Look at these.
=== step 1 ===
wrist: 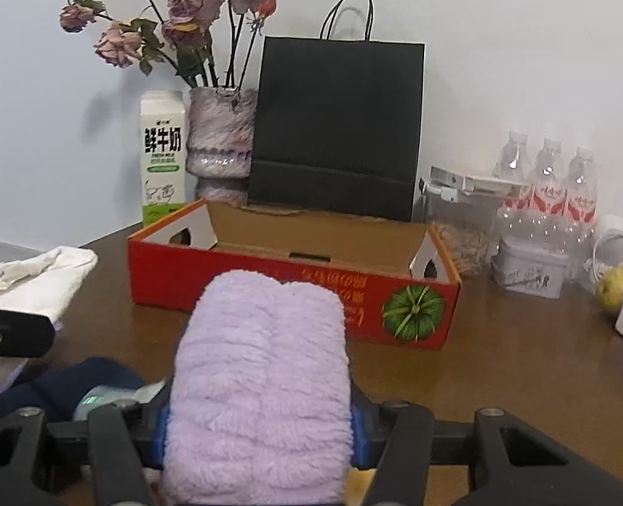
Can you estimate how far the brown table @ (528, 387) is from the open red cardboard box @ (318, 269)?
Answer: About 0.226 meters
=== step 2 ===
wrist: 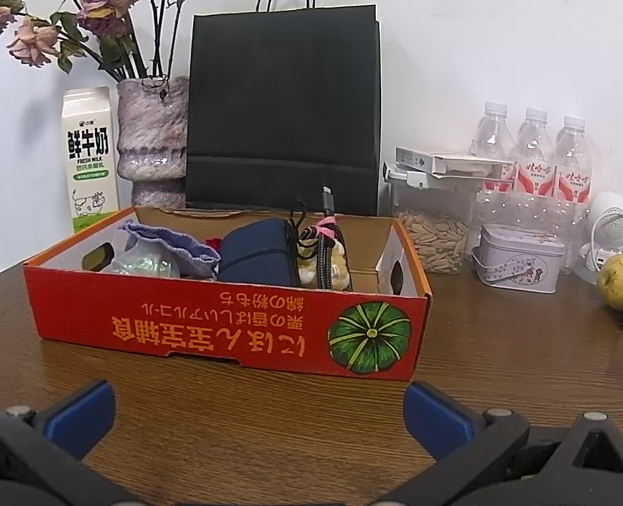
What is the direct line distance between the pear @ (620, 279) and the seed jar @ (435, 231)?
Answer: About 0.246 meters
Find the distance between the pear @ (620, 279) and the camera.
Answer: About 0.438 meters
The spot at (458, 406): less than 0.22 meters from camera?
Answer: Yes
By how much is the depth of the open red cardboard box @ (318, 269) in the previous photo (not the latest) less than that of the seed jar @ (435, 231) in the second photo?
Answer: 0.133 meters
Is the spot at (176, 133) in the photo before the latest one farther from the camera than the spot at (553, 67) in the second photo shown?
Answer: Yes
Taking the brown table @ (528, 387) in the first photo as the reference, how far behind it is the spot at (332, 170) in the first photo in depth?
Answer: About 0.294 meters
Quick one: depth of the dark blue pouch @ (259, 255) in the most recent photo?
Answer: About 0.364 meters
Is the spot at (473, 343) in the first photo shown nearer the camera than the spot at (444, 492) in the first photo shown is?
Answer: No
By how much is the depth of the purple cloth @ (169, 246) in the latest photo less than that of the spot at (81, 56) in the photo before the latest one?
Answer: 0.459 meters
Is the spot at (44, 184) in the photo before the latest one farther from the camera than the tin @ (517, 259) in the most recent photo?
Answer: Yes
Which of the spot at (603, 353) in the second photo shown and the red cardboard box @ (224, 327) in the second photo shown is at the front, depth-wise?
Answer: The red cardboard box @ (224, 327) in the second photo shown
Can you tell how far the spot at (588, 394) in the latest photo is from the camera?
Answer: About 0.304 meters
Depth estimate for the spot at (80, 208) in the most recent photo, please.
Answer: About 0.572 meters
